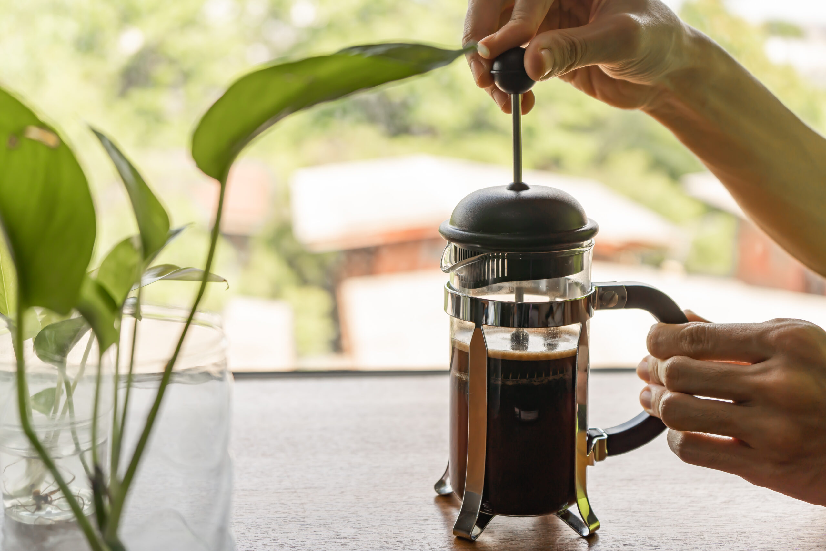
The photo places the french press at a depth of 23.6 inches.
Side to side, the width of the french press is about 5.1 inches.
In the comparison of the french press and the black lid, the larger is the french press.
Between the plunger rod and the plant stem @ <166, 372>, the one closer to the camera is the plant stem.
The longest side of the plant stem @ <166, 372> is approximately 6.3 inches.
